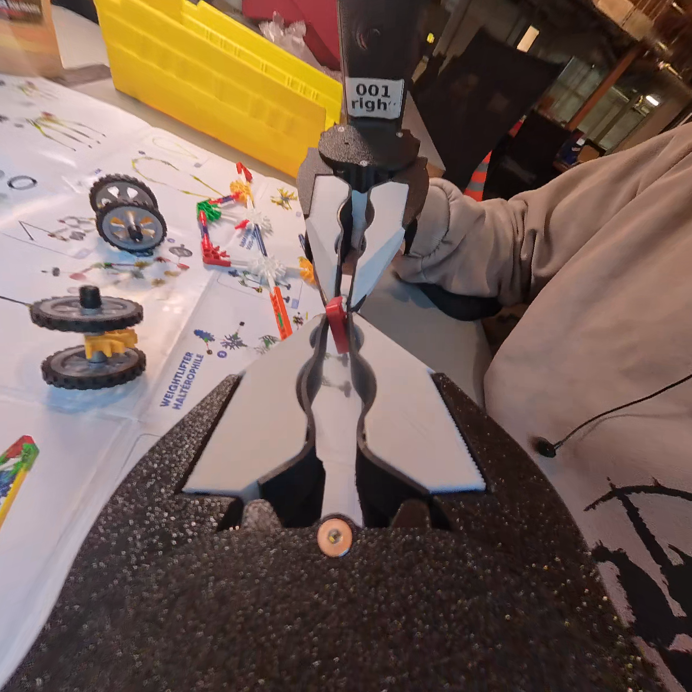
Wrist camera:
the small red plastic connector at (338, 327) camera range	144 mm
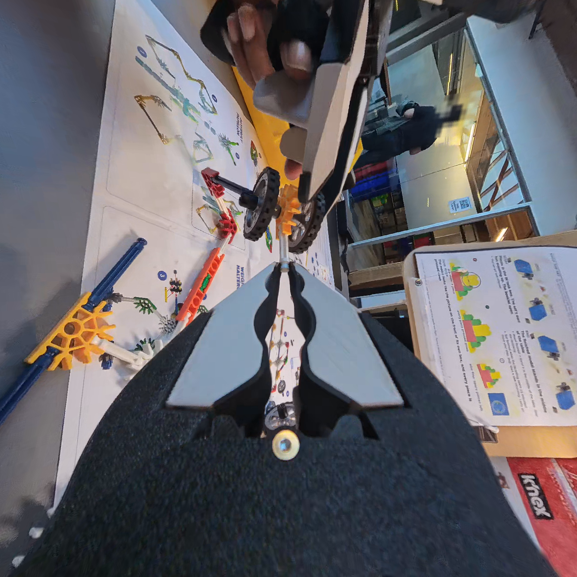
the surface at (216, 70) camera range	263 mm
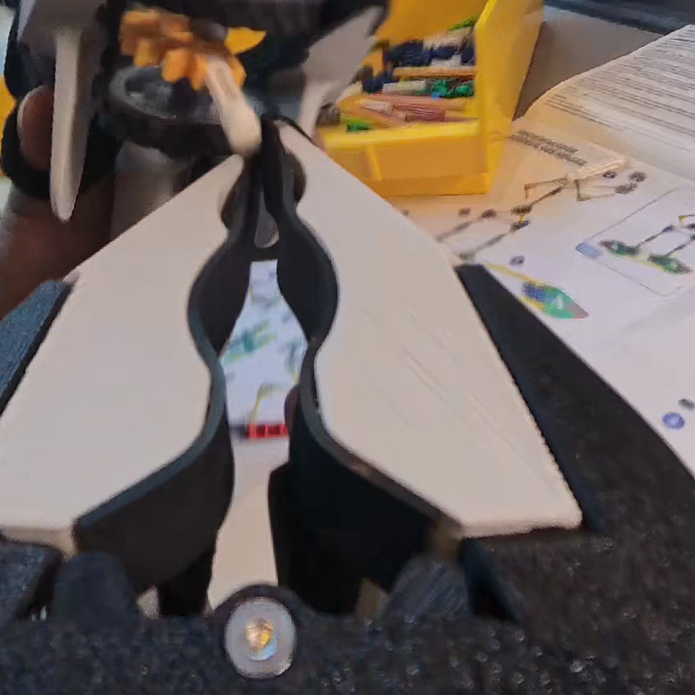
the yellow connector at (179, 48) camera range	119 mm
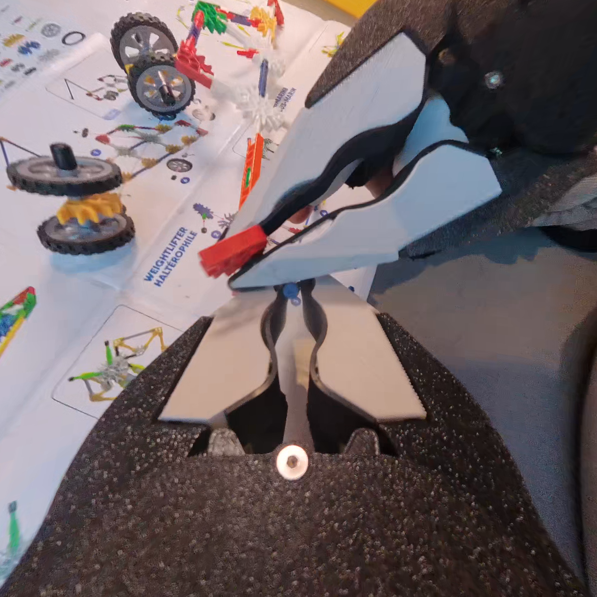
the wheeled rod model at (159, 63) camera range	174 mm
